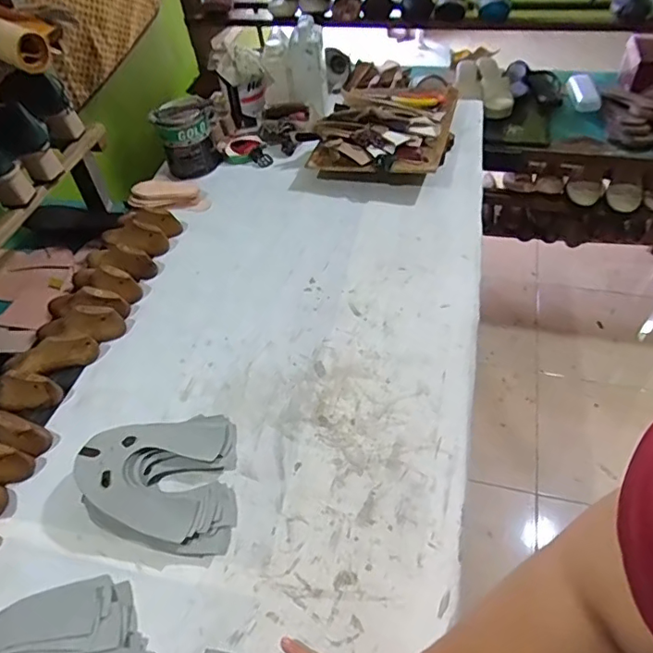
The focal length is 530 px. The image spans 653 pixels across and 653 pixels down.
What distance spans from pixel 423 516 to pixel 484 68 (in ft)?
4.397

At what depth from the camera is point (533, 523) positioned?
141.7 centimetres

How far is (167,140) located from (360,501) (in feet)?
2.730

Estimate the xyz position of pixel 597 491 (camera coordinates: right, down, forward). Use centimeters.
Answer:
(72.9, 44.4, 142.4)

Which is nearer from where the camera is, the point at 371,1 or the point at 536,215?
the point at 371,1

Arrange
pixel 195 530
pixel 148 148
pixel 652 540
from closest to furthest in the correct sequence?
pixel 652 540
pixel 195 530
pixel 148 148

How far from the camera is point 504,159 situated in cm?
147.8

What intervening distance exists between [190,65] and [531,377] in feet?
5.720

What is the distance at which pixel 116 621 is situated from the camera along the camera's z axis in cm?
56.2

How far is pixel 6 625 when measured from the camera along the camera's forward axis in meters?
0.541

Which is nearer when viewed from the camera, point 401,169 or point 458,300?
point 458,300

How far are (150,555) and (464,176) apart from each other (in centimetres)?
90.5

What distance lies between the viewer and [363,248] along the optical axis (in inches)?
37.73

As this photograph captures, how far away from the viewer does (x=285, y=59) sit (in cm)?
120.6

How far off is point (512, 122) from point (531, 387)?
30.75 inches

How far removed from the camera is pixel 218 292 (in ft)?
2.960

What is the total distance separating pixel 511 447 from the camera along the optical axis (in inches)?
60.49

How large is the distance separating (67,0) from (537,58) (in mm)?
1355

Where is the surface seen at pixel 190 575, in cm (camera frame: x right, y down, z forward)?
(-15.5, 28.4, 60.5)

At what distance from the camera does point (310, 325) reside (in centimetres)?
84.1

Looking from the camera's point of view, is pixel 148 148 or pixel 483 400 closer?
pixel 483 400

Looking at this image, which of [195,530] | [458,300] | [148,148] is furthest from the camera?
[148,148]

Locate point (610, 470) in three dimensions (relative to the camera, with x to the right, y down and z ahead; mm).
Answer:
(787, 398, 1466)
